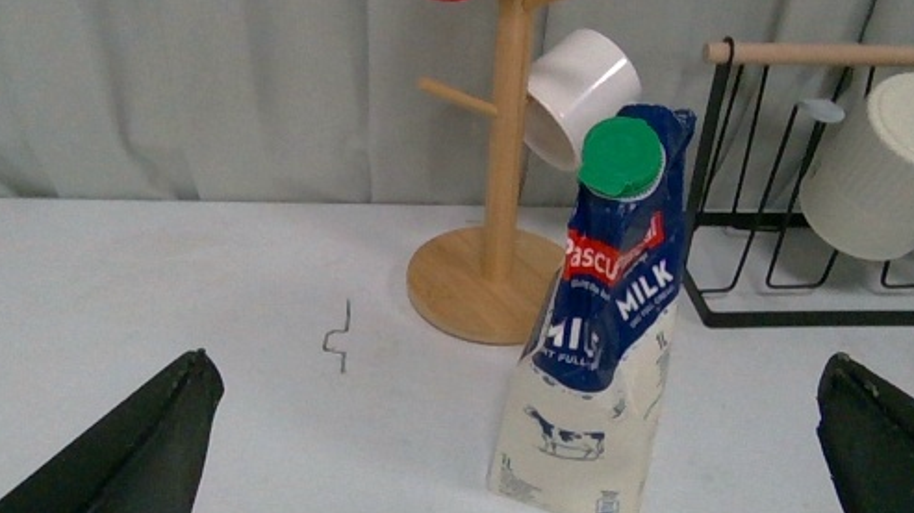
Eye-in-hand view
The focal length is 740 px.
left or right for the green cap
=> right
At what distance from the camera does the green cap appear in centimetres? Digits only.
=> 28.2
